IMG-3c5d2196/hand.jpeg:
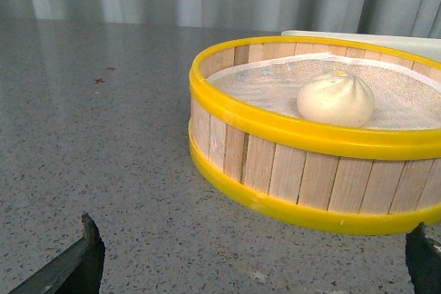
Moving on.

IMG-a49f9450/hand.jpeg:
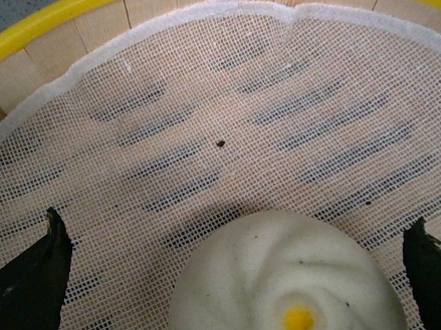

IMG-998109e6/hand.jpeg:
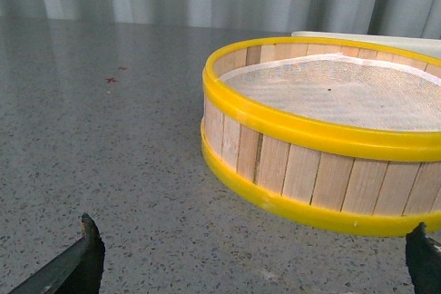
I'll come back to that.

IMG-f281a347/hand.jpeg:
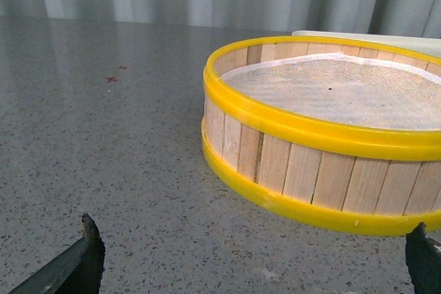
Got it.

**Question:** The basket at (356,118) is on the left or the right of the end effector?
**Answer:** I'm going with right.

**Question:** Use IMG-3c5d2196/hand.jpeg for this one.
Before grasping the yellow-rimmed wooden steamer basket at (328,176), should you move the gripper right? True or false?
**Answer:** True.

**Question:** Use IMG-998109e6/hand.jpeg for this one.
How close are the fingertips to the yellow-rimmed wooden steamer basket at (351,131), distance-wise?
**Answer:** The gap is 110 millimetres.

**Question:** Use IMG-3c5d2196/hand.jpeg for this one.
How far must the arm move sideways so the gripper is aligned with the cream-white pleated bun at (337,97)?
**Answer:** Something like 77 millimetres to the right.

